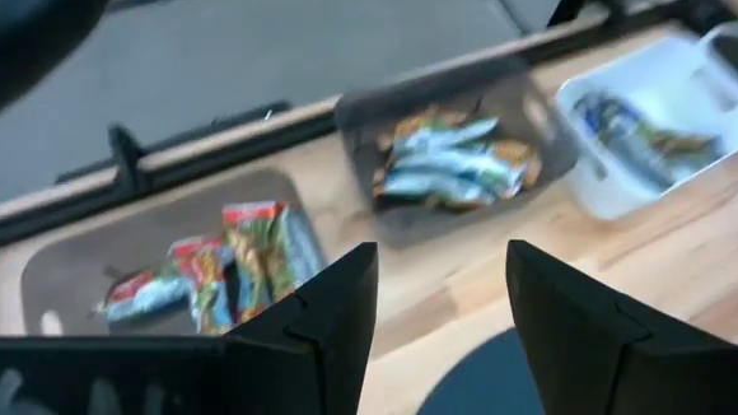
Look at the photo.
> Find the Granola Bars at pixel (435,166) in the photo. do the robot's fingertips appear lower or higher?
lower
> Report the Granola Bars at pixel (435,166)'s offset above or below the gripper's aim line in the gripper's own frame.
down by 6.2 cm
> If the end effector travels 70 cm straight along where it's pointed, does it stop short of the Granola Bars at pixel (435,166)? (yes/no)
no
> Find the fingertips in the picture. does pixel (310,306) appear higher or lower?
lower
